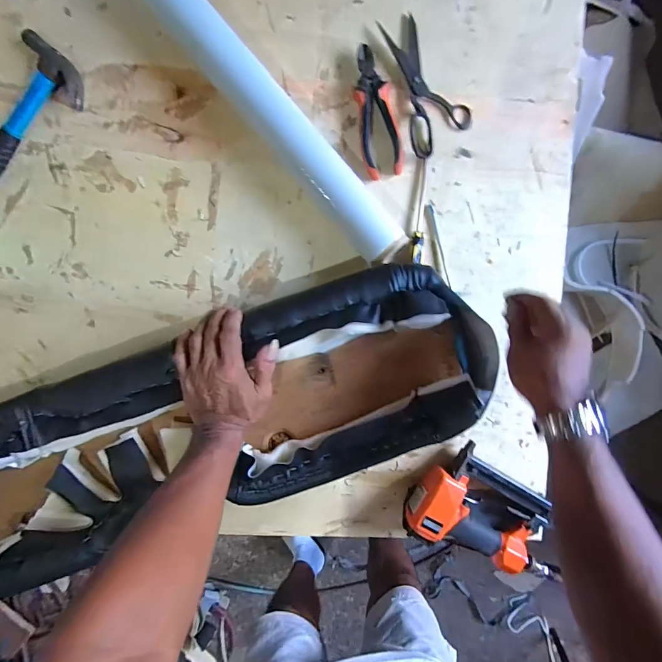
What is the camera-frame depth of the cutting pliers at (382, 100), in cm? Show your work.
Edges: (368, 45), (393, 173)
Actual span parallel to the image plane ≈ 18.6 cm
Apparent span = √((393 − 368)² + (173 − 45)²) = 130 px
Focal length ≈ 350 px
Distance = focal length × actual span ÷ apparent span = 350 × 18.6 ÷ 130 = 50.1 cm
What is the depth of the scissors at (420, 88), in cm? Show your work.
Edges: (379, 22), (419, 159)
Actual span parallel to the image plane ≈ 20.2 cm
Apparent span = √((419 − 379)² + (159 − 22)²) = 143 px
Distance = focal length × actual span ÷ apparent span = 350 × 20.2 ÷ 143 = 49.4 cm
